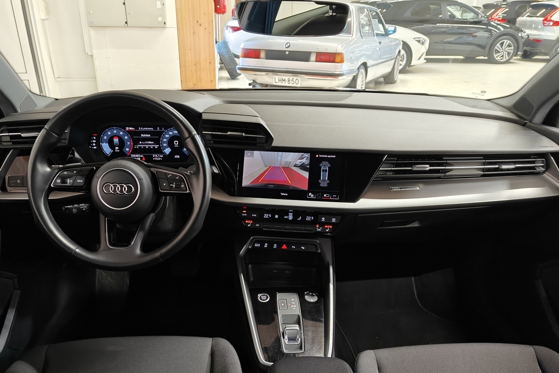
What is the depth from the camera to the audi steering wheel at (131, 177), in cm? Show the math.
Opposite edges: (27, 180), (211, 180)
Actual size parallel to the image plane ~ 39.0 cm
Apparent size = 211 - 27 = 184 px
Focal length ~ 440 px
Distance = focal length * actual size / apparent size = 440 * 39.0 / 184 = 93.3 cm
